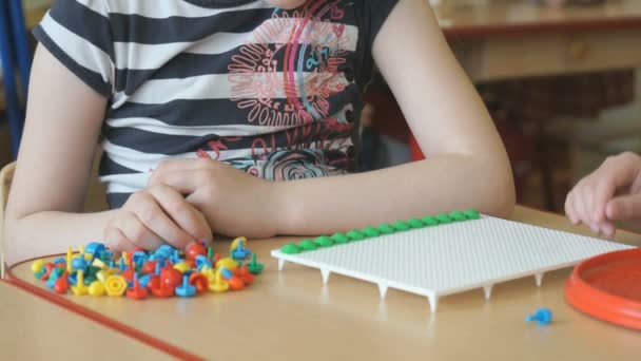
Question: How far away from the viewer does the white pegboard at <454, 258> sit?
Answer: I'd estimate 116.3 cm.

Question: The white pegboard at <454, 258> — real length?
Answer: 26.8 cm or so.

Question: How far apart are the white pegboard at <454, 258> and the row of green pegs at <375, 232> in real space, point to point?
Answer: Best guess: 9.0 cm.

